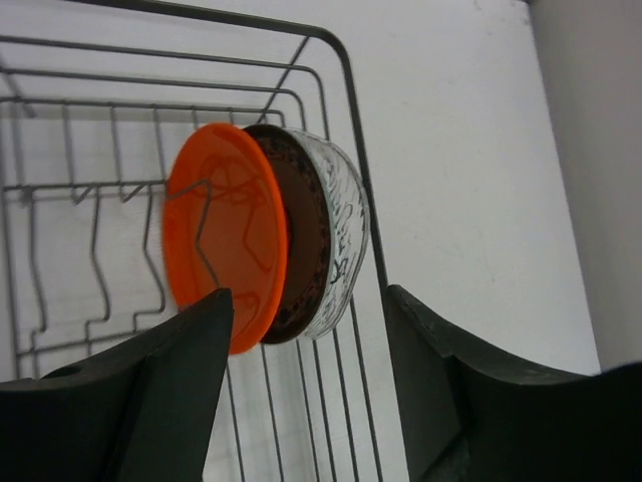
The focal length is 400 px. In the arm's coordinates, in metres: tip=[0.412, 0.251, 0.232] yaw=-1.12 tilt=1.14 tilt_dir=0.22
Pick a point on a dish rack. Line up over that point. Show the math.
Dish rack: pixel (98, 110)
Spot straight below the gripper: (244, 308)
Error right in the image ~ -0.097 m
Error up in the image ~ 0.158 m
Image right, in the arm's axes = (cos(yaw), sin(yaw)) = (cos(-1.12), sin(-1.12)) = (0.436, -0.900)
Image up, in the arm's axes = (-sin(yaw), cos(yaw)) = (0.900, 0.436)
Move = error right * image right + error up * image up = -0.097 * (0.436, -0.900) + 0.158 * (0.900, 0.436) = (0.100, 0.156) m
New position = tip + move = (0.412, 0.251) + (0.100, 0.156) = (0.512, 0.407) m
Length of the move = sqrt(0.100**2 + 0.156**2) = 0.185 m
Lined up already (within 0.02 m)? 0.185 >= 0.02, so no
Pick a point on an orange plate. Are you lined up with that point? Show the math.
Orange plate: pixel (222, 168)
Spot straight below the gripper: (244, 308)
Error right in the image ~ -0.015 m
Error up in the image ~ 0.087 m
Image right, in the arm's axes = (cos(yaw), sin(yaw)) = (cos(-1.12), sin(-1.12)) = (0.436, -0.900)
Image up, in the arm's axes = (-sin(yaw), cos(yaw)) = (0.900, 0.436)
Move = error right * image right + error up * image up = -0.015 * (0.436, -0.900) + 0.087 * (0.900, 0.436) = (0.072, 0.051) m
New position = tip + move = (0.412, 0.251) + (0.072, 0.051) = (0.484, 0.302) m
Length of the move = sqrt(0.072**2 + 0.051**2) = 0.088 m
Lined up (within 0.02 m)? 0.088 >= 0.02, so no
